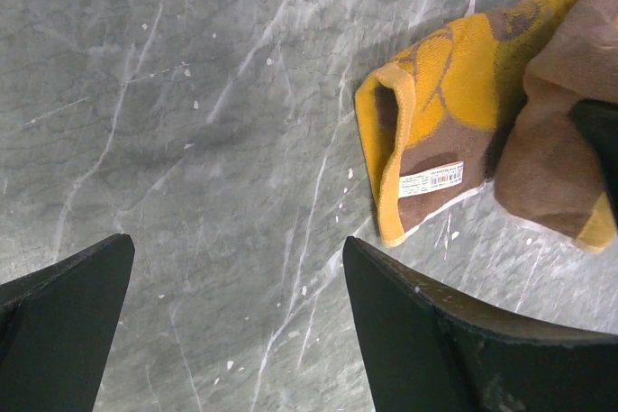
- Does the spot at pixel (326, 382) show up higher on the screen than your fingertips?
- No.
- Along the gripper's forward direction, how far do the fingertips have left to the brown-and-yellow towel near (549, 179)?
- 8.2 cm.
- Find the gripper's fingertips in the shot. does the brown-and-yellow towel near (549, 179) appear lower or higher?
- Higher.
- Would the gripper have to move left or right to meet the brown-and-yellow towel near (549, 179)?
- Right.
